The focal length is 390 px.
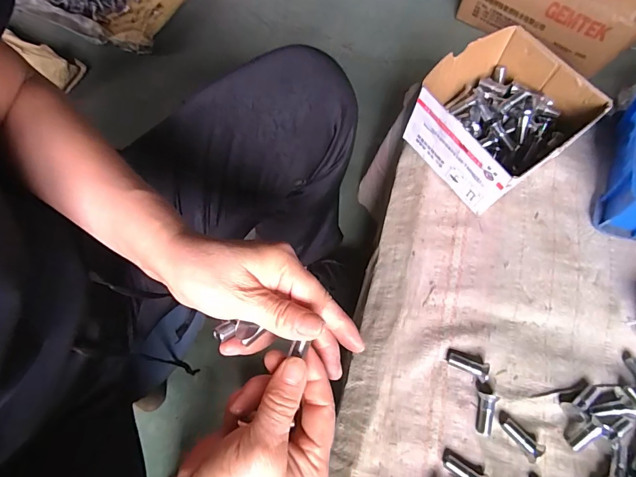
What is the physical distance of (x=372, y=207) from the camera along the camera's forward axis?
692 mm

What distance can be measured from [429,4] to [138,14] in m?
0.740

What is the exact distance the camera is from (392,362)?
36.9cm

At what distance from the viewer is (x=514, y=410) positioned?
1.186 ft

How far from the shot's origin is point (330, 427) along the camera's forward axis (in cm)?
24.2

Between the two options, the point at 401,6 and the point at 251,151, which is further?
the point at 401,6

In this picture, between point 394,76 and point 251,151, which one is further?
point 394,76

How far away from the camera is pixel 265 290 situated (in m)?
0.240

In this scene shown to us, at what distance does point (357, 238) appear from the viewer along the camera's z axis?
0.798 metres

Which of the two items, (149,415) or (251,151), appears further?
(149,415)

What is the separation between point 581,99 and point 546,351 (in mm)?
260

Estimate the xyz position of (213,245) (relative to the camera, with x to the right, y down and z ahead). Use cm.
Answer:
(-6.4, 0.4, 24.0)

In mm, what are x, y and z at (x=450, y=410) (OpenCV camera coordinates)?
(120, 156, 359)

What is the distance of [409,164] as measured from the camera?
0.464 metres

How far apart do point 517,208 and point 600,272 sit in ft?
0.337

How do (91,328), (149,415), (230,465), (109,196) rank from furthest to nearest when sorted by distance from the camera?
(149,415)
(91,328)
(109,196)
(230,465)

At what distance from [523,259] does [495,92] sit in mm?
194

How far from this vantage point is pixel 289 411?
22.8 centimetres

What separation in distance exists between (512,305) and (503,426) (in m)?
0.115

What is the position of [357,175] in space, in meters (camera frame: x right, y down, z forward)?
(0.084, -0.136, 0.849)

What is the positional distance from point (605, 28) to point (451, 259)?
29.36 inches

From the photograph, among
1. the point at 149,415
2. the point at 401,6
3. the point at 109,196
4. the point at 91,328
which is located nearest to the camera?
the point at 109,196

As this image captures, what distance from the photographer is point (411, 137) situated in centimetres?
45.3
